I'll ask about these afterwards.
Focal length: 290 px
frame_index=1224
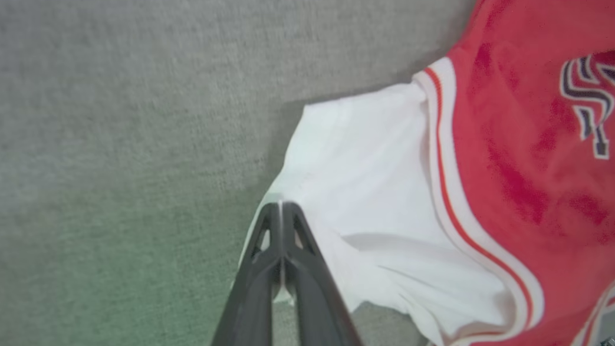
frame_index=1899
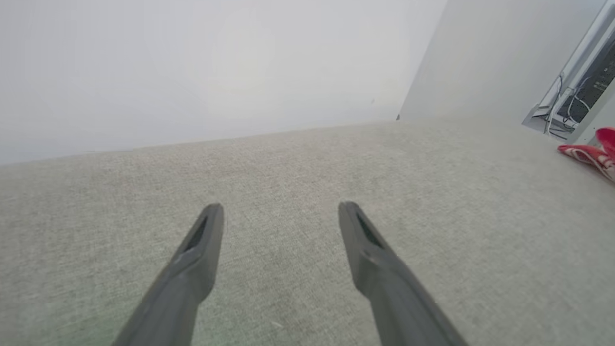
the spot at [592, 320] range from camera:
15.5 centimeters.
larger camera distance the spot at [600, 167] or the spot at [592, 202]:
The spot at [600, 167].
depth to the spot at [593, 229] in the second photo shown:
22.5 centimeters.
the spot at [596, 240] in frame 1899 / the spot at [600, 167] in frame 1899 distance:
18.1 centimeters.
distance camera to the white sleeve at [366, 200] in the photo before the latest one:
12.5 centimeters.
